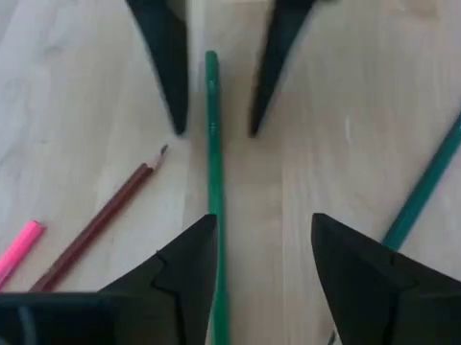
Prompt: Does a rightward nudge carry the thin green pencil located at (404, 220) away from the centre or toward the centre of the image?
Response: Away from the centre

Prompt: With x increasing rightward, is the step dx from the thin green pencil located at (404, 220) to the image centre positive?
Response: No

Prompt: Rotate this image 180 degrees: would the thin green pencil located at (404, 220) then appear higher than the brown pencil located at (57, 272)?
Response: No

